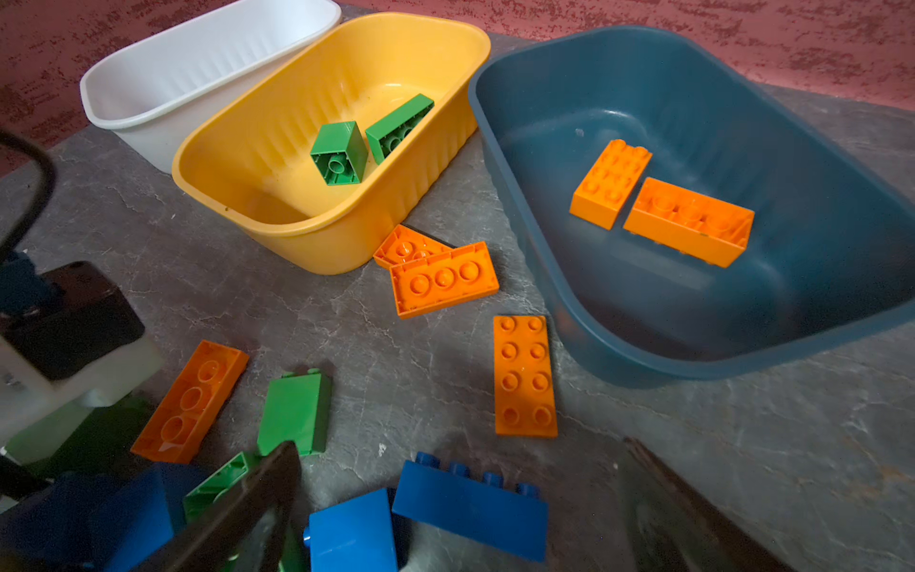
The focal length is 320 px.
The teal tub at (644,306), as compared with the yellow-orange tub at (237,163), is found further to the right in the image.
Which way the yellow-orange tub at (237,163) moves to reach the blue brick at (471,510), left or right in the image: right.
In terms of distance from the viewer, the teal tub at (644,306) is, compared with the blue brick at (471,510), farther.
